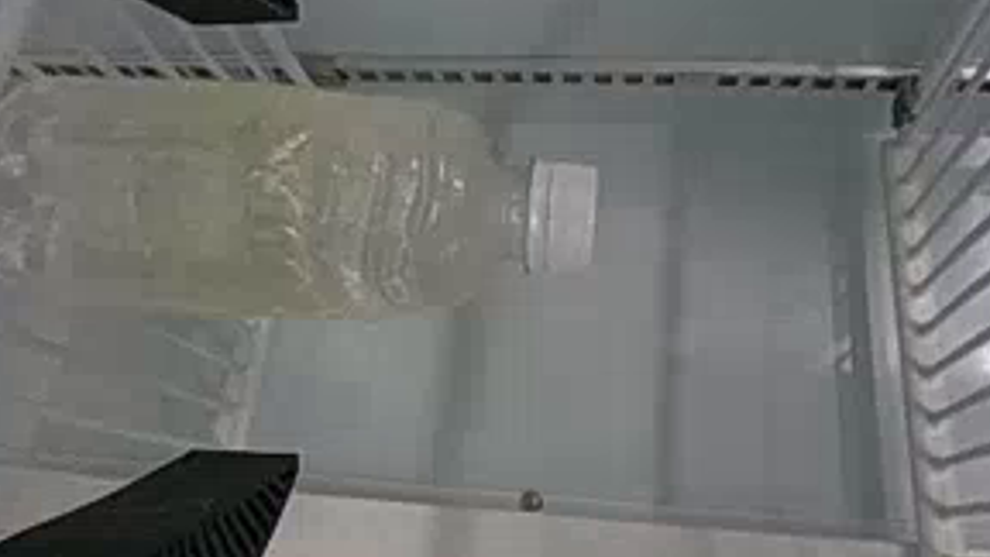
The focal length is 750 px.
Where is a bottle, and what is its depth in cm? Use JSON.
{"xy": [211, 197], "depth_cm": 17.5}
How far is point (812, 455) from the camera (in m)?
0.316
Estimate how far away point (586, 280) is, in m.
0.353
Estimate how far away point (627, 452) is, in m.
0.323
